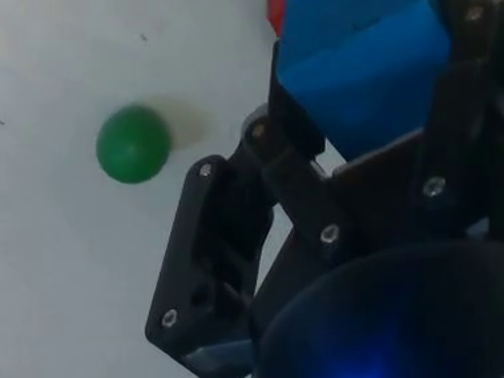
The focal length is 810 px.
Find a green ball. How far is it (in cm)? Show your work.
Position in the image: (132, 143)
Endpoints: (106, 173), (161, 117)
Apparent size = sqrt((161 - 106)**2 + (173 - 117)**2) = 78 px
Actual size ~ 4.5 cm
Distance = focal length * actual size / apparent size = 810 * 4.5 / 78 = 46.7 cm
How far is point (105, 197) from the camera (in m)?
0.537
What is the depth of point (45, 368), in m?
0.672
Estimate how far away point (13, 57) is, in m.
0.462
